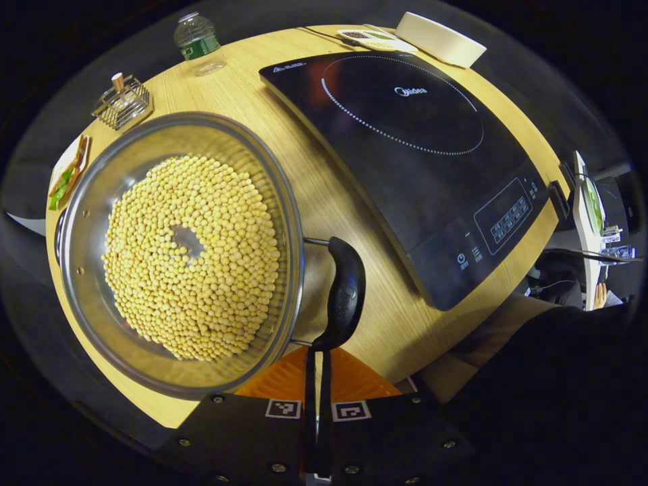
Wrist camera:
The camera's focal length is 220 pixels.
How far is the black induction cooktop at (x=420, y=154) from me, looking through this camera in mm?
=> 152mm
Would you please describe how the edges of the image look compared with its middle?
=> The image has a wide fisheye look, with dark, curved edges around a brighter middle.
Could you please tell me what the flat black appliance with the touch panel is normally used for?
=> Heating and cooking food.
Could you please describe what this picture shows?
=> A wide-angle view from a gripper shows a metal pot of pale yellow beans beside a black induction cooktop on a wooden table, with a bottle and other small items toward the back.
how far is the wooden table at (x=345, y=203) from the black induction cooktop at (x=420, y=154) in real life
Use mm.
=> 82mm
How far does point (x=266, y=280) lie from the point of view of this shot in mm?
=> 168mm
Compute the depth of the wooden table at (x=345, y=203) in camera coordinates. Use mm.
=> 185mm
